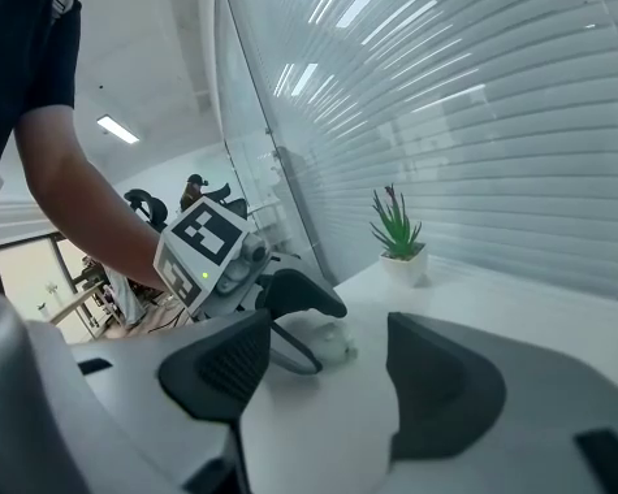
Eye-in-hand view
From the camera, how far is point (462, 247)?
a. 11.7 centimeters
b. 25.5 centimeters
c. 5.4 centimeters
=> b. 25.5 centimeters
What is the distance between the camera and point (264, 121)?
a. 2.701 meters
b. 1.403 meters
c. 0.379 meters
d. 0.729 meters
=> d. 0.729 meters
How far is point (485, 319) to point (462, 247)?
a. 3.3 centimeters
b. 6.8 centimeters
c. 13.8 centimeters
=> c. 13.8 centimeters
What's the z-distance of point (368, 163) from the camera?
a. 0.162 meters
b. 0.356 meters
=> b. 0.356 meters
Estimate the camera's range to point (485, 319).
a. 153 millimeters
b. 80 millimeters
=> a. 153 millimeters
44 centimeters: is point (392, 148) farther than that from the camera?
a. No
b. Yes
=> a. No
